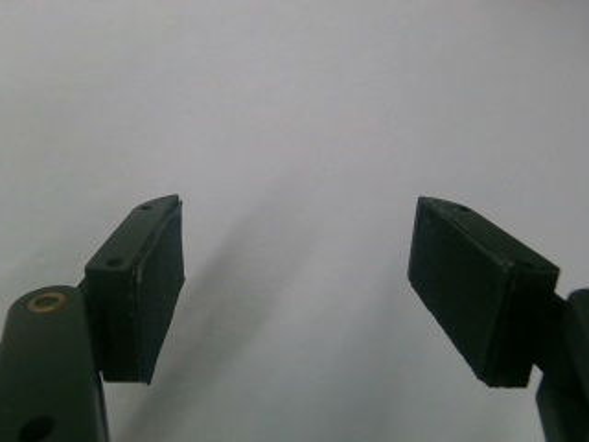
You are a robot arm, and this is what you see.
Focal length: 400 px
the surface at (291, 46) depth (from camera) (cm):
18.1
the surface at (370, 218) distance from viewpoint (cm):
16.2
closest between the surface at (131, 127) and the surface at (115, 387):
surface at (115, 387)
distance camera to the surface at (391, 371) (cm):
14.3
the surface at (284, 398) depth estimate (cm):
13.1
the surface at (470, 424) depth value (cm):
14.4
